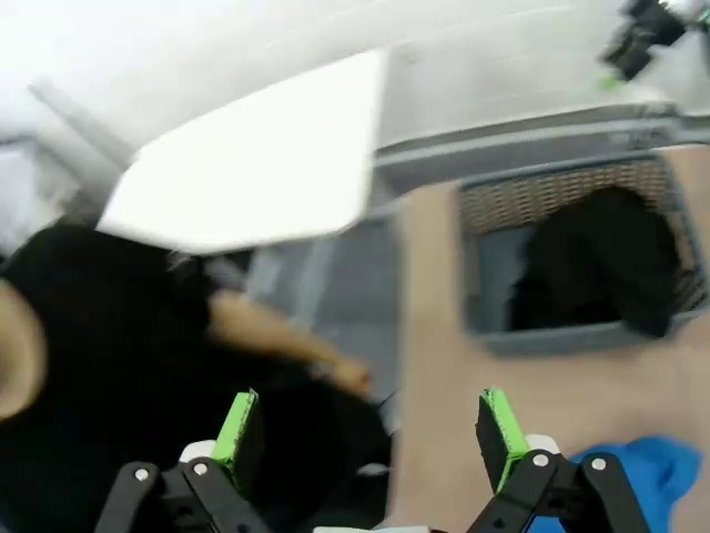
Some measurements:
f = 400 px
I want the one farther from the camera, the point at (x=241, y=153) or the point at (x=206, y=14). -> the point at (x=206, y=14)
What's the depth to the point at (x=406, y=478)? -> about 0.504 metres
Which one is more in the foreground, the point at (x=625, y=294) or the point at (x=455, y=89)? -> the point at (x=625, y=294)
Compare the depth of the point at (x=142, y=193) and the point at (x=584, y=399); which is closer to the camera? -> the point at (x=584, y=399)
